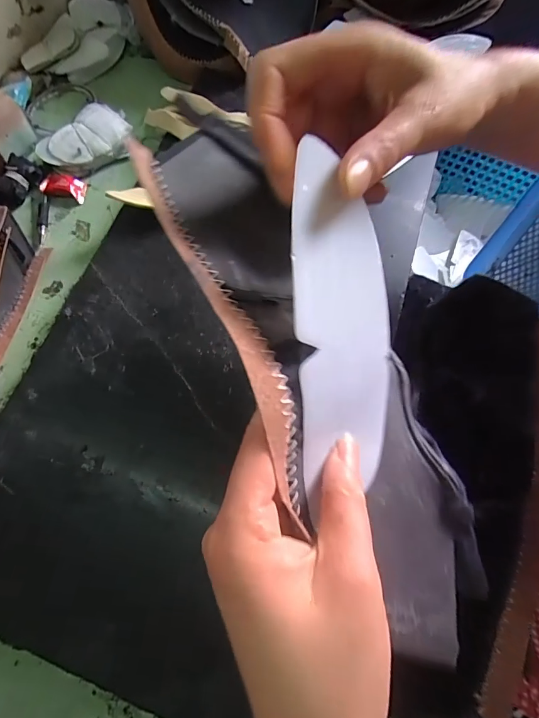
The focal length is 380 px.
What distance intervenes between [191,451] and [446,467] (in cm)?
18.0

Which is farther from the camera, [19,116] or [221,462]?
[19,116]

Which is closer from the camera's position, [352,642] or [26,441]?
[352,642]

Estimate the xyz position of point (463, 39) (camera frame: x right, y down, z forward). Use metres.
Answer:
(0.235, -0.396, 0.467)

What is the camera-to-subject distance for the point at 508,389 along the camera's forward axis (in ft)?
1.038

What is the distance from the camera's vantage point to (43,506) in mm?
279

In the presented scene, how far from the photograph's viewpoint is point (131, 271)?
1.141 feet

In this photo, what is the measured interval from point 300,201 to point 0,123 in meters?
0.422

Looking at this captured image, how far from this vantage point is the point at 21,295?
1.134 feet

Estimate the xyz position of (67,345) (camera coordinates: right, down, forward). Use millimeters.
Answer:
(-183, -13, 320)

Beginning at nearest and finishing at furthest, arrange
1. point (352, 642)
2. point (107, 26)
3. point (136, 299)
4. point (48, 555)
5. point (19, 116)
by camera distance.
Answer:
point (352, 642) → point (48, 555) → point (136, 299) → point (19, 116) → point (107, 26)

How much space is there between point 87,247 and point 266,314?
30.3 centimetres

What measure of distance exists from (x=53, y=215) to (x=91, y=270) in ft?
0.357

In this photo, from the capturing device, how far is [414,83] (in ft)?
0.554

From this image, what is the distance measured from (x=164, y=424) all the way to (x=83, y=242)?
227 mm

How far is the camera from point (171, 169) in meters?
0.192

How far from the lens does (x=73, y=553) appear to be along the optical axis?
268 millimetres

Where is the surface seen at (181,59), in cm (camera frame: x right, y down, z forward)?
(-11.0, -36.7, 42.8)

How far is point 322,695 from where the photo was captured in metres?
0.128

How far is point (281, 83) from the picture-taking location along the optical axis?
0.505 feet

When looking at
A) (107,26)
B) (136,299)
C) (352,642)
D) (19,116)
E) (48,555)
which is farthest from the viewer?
(107,26)

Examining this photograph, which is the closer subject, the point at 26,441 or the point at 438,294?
the point at 26,441

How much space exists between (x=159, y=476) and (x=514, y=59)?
34.4cm
